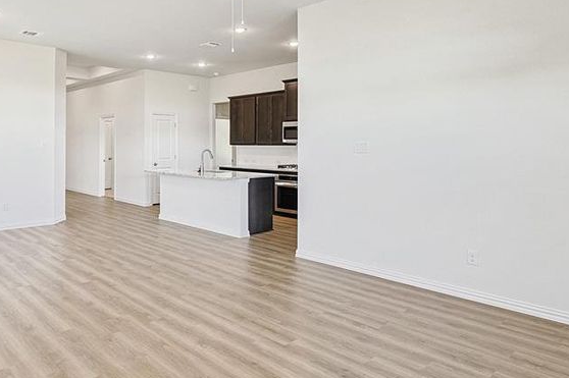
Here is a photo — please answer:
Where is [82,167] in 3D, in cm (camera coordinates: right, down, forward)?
(-549, -57, 1073)

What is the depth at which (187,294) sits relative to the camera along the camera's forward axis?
3.77 metres

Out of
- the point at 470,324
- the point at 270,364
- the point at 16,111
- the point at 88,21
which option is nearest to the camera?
the point at 270,364

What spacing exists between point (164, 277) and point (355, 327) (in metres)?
1.92

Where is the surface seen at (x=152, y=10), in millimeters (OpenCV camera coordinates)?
(-1597, -2163, 4755)

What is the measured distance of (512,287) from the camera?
3.85 m

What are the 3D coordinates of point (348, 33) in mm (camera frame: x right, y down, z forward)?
(664, -1693, 4578)

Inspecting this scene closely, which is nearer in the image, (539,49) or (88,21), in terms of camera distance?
(539,49)

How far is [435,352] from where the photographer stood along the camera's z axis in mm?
3033

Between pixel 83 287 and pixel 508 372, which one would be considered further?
pixel 83 287

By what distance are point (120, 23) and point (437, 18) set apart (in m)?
3.79

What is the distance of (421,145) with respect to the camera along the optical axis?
13.8 ft

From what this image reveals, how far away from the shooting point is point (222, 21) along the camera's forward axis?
5.38 metres

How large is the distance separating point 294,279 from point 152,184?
558cm

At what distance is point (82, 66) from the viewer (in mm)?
8942

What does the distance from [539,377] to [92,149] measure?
10071mm

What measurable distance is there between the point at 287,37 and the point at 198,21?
5.03 feet

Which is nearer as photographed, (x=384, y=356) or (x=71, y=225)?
(x=384, y=356)

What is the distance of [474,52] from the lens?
12.7ft

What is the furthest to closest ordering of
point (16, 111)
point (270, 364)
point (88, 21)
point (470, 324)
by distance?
point (16, 111) → point (88, 21) → point (470, 324) → point (270, 364)

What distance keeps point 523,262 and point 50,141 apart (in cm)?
645

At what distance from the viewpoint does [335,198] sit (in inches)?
190

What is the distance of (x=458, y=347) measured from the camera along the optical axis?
10.2 feet
